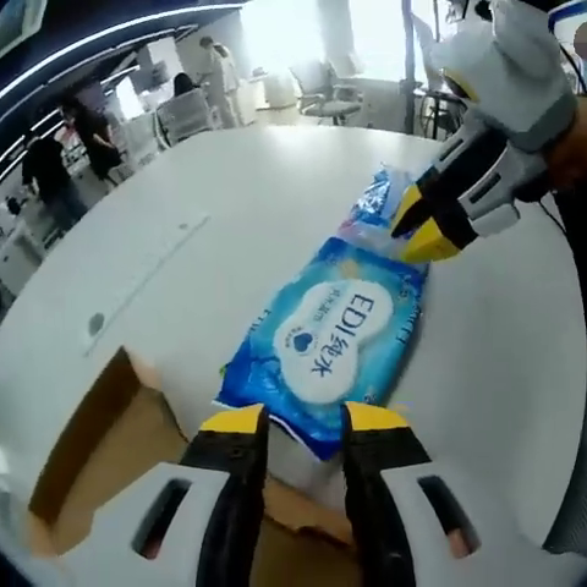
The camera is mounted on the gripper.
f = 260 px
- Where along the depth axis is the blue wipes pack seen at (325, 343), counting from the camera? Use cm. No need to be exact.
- 19 centimeters
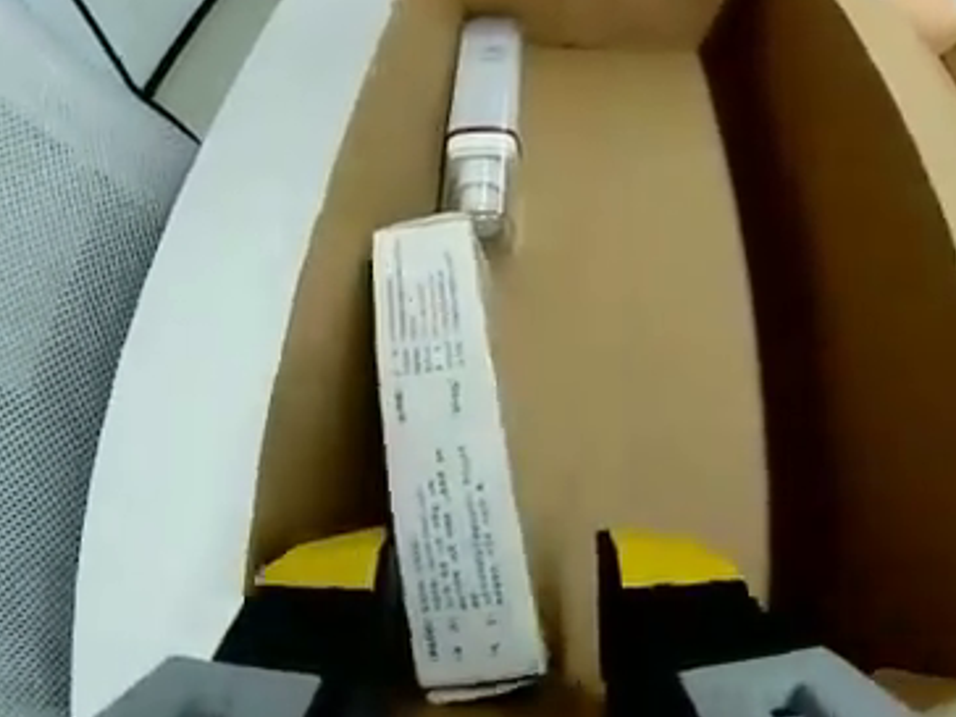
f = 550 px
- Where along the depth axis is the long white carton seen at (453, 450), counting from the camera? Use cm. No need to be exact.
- 12 centimeters
